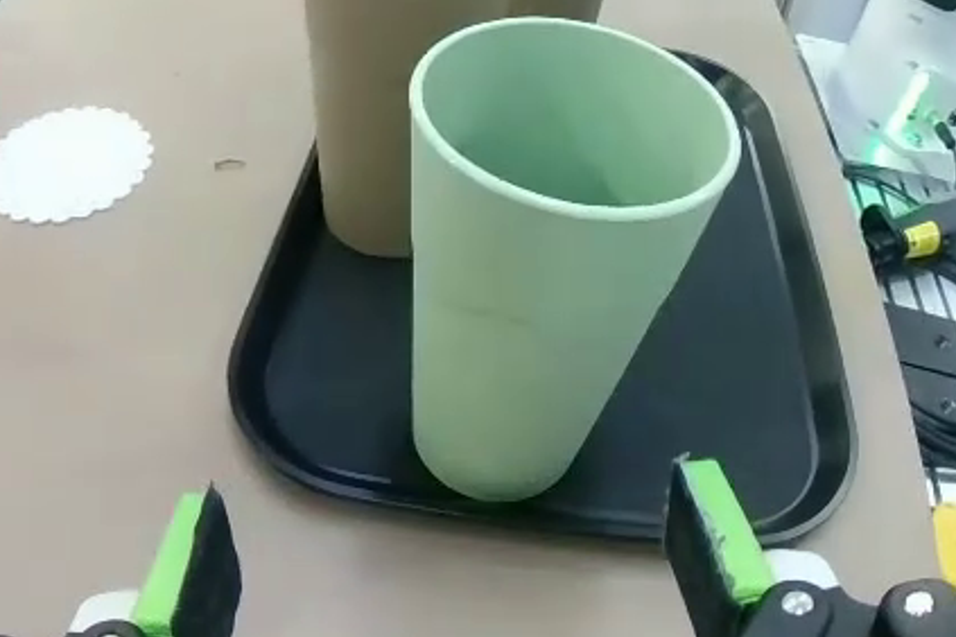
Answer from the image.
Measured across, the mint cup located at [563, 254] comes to 73 mm.
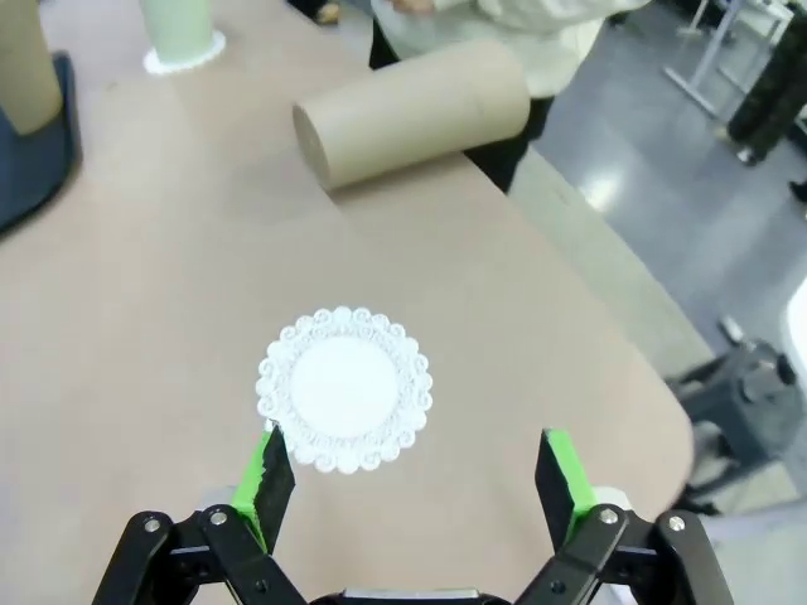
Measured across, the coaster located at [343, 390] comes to 97 mm.
